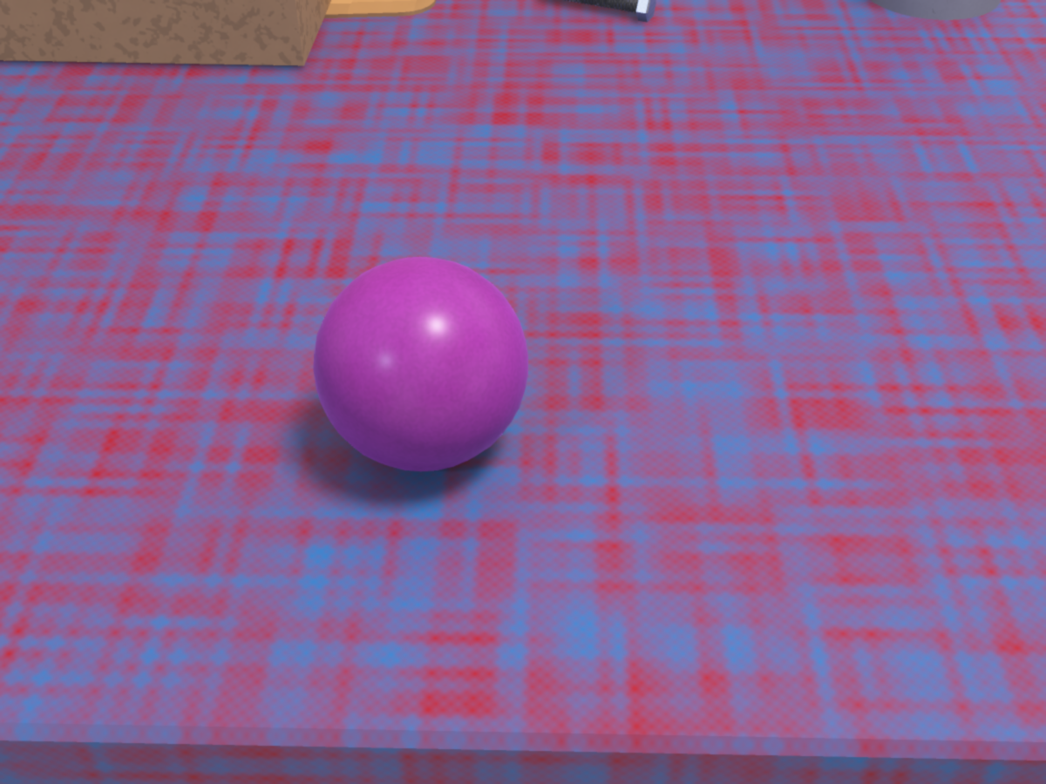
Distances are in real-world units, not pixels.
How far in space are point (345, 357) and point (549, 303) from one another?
7.4cm

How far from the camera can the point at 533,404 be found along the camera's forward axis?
25.1 cm

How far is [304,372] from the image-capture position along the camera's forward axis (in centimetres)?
25.9

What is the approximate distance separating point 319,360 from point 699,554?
7.6 centimetres

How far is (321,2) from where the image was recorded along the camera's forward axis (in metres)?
0.384

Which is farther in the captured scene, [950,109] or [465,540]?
[950,109]

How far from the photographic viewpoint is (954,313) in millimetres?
273

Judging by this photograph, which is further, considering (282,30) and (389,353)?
(282,30)

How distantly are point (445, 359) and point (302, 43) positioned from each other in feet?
0.614

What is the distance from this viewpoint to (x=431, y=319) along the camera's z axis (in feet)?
0.692

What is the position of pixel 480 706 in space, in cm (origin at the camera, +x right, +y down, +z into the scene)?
(-0.7, 5.0, 19.6)

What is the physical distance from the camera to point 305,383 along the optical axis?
0.256 metres

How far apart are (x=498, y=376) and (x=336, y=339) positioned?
1.15 inches

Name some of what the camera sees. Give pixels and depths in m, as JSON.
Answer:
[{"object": "ball", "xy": [420, 363], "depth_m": 0.210}]

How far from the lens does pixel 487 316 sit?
216 mm

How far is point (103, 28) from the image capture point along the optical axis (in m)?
0.360

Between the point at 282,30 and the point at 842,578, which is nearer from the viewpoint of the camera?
the point at 842,578

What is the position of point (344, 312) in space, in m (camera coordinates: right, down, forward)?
(-0.031, -0.014, 0.217)
